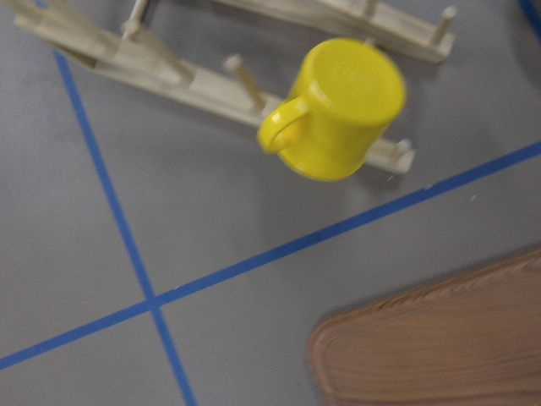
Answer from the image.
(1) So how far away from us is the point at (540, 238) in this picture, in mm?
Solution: 314 mm
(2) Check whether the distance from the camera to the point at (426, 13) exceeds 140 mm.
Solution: Yes
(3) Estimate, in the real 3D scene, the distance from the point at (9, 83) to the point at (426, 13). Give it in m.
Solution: 0.402 m
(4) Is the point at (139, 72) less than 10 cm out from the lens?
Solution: No
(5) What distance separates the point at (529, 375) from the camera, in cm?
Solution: 29.5 cm
